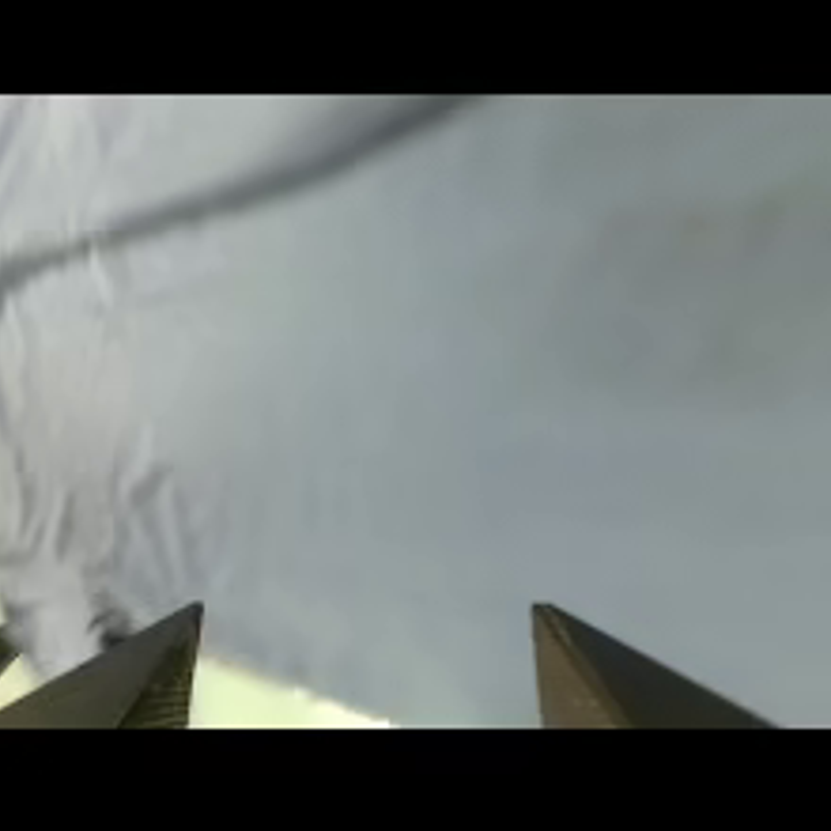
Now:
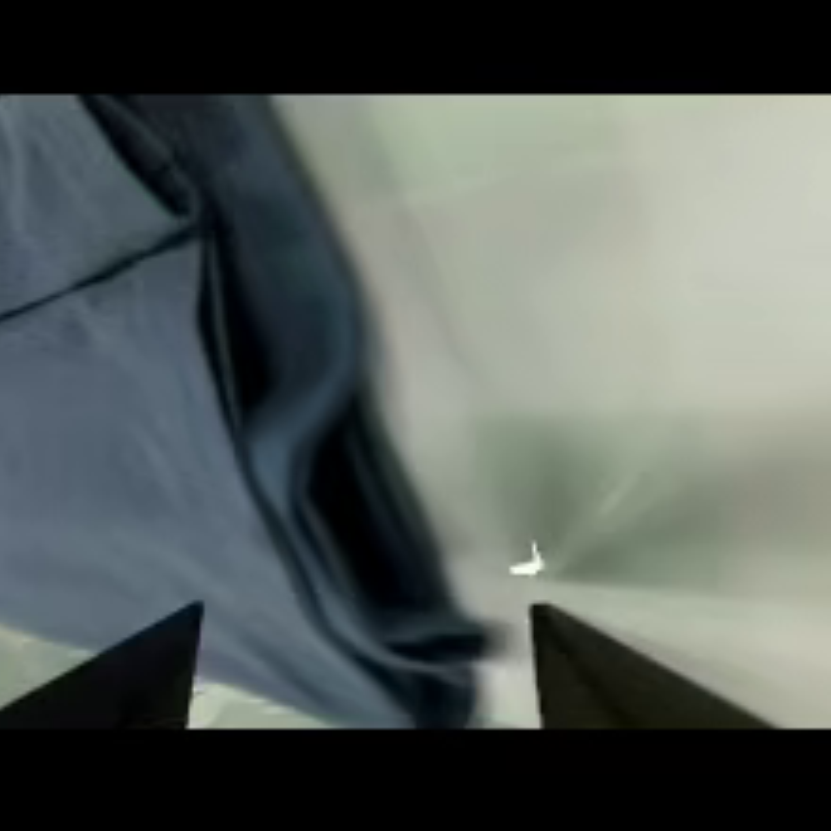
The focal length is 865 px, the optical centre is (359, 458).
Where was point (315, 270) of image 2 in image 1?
out of view
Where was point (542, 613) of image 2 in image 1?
on the gripper
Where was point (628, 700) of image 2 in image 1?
on the gripper
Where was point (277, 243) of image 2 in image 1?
out of view
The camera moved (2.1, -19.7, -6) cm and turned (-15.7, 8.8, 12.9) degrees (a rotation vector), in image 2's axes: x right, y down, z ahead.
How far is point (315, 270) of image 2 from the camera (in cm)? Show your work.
Match in image 1: out of view, so can't triangulate
Depth by eye ≈ 17.1 cm
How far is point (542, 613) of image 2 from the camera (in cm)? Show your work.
Match in image 1: it moves with the camera, so can't triangulate
Depth by eye ≈ 18.8 cm
